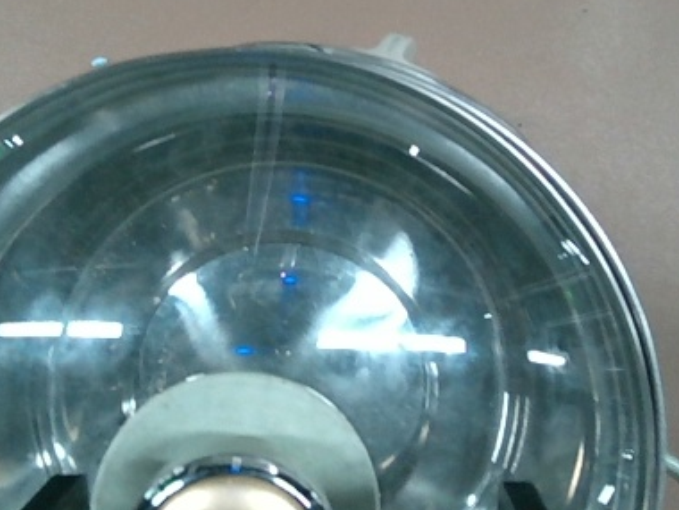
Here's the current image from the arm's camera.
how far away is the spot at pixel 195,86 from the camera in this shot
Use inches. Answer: I'd estimate 7.4 inches.
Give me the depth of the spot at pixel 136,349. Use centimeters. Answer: 21.0 centimeters or so.
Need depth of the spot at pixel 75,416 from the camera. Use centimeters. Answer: I'd say 20.9 centimeters.
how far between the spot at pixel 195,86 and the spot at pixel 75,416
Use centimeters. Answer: That's roughly 10.5 centimeters.
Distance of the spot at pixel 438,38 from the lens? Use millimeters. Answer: Looks like 333 millimeters.
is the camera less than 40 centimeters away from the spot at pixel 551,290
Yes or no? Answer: yes
